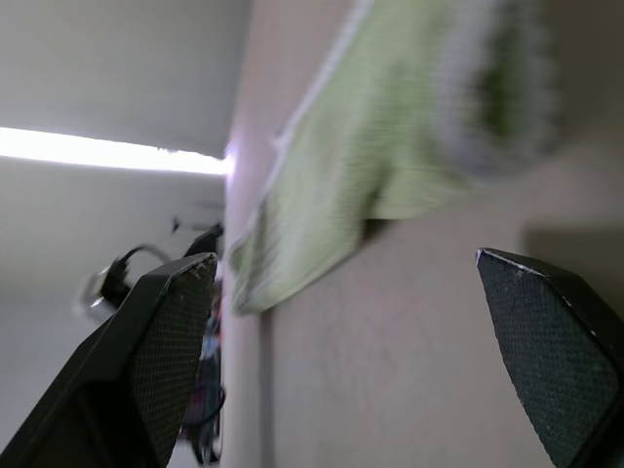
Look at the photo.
Looking at this photo, what's the depth of point (330, 102) (centimetres)?
21.4
Looking at this photo, what's the depth of point (420, 316) (centimetres)?
13.5
Looking at this photo, what's the depth of point (561, 344) (centimetres)?
6.7
